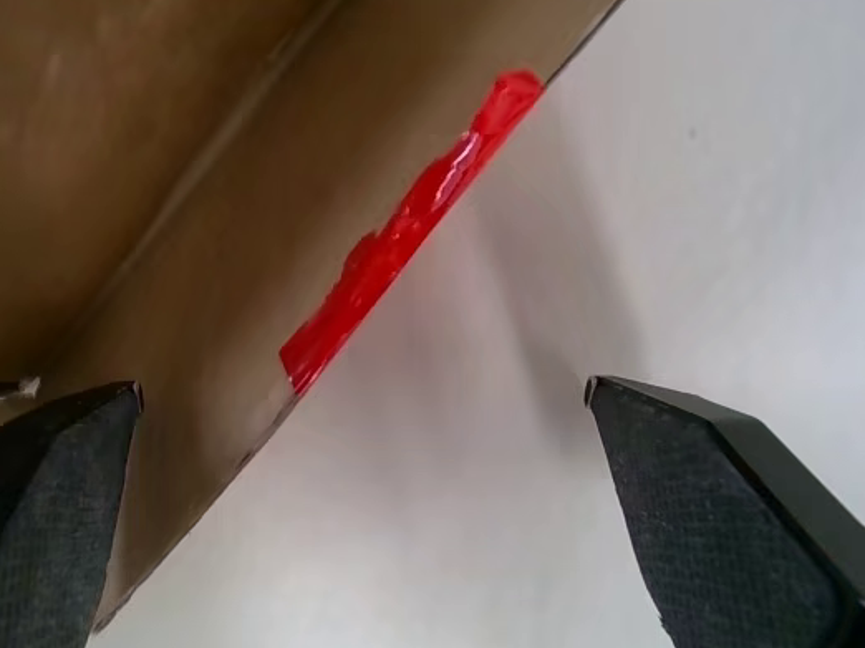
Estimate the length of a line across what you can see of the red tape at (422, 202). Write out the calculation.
Physical size: about 4.4 cm
Endpoints: (288, 373), (526, 72)
Size in pixels = sqrt((526 - 288)^2 + (373 - 72)^2) = 384 px
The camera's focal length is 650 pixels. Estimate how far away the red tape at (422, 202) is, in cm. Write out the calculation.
Distance from the camera = focal length * physical size / size in pixels = 650 * 4.4 / 384 = 7.4 cm
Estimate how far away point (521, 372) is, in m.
0.115
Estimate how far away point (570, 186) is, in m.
0.110
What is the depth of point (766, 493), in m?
0.065
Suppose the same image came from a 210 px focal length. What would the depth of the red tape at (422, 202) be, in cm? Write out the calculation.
Distance from the camera = focal length * physical size / size in pixels = 210 * 4.4 / 384 = 2.4 cm
